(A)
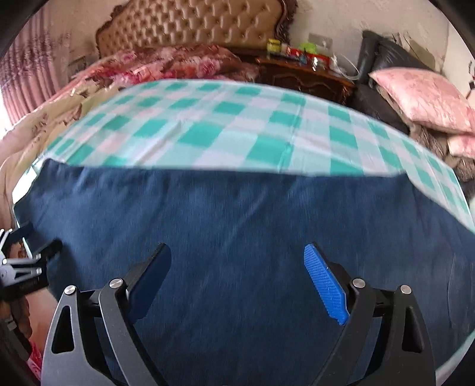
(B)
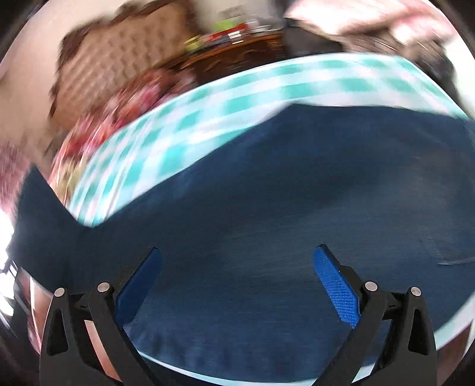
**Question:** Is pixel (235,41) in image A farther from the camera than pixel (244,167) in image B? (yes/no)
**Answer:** yes

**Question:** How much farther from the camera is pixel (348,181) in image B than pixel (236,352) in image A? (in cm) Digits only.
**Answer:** 4.2

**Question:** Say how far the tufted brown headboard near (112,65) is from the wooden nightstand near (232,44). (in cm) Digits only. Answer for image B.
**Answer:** 113.4

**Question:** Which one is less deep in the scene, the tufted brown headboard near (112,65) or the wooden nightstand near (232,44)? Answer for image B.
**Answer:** wooden nightstand

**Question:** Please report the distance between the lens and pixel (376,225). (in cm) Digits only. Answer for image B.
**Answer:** 11.8

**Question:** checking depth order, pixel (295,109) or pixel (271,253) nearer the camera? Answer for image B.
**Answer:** pixel (271,253)

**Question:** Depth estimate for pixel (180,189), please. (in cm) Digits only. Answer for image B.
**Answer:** 23.1

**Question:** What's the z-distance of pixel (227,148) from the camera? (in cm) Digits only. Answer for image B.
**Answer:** 22.6

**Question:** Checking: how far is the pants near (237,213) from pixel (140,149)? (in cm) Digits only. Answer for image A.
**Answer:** 21.2

